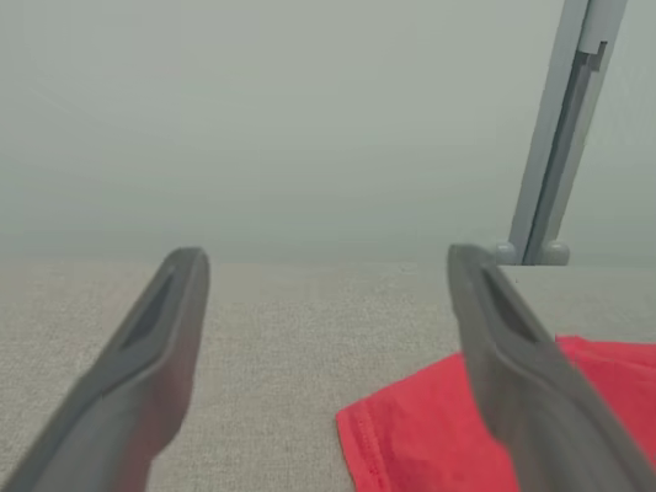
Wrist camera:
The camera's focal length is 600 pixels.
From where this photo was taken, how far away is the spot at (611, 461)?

About 66 mm.

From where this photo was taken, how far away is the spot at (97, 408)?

About 74 mm.

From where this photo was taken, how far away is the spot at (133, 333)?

About 86 mm.

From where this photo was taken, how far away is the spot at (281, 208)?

About 741 mm.

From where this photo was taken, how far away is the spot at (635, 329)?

About 407 mm.

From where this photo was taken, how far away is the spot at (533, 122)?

About 719 mm.

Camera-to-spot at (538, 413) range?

About 73 mm.

